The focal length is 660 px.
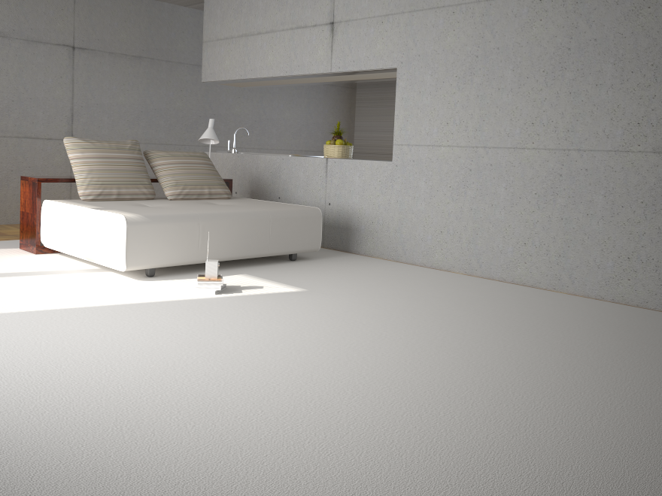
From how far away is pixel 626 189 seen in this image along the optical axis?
5125mm

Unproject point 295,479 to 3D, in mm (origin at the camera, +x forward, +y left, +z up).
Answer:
(2247, 117, -755)

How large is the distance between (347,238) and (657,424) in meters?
4.65

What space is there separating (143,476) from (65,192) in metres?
7.33

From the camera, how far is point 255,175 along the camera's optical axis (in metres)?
8.29

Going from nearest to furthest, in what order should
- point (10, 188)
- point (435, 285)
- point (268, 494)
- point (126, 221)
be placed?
1. point (268, 494)
2. point (126, 221)
3. point (435, 285)
4. point (10, 188)

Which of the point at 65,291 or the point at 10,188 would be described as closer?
the point at 65,291

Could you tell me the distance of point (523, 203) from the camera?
574cm

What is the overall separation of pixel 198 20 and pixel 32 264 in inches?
215

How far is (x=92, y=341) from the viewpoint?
364 centimetres

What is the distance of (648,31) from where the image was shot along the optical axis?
16.1ft

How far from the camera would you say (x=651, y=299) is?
5.07 meters

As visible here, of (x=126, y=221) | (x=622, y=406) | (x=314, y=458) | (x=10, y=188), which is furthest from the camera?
(x=10, y=188)

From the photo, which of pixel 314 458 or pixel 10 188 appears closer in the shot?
pixel 314 458

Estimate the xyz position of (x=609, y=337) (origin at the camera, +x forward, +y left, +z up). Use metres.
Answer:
(4.20, -1.74, -0.56)

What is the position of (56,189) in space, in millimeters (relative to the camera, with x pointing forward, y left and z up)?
(8691, 3597, 776)

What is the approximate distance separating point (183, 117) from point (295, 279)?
5.20 m

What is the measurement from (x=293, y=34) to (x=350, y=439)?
19.7ft

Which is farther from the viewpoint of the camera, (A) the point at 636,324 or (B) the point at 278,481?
(A) the point at 636,324

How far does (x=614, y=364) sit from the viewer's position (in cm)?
365

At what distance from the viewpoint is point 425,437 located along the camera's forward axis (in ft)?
8.59

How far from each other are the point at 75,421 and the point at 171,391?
1.49 ft

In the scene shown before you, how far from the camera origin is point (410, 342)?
3901 millimetres
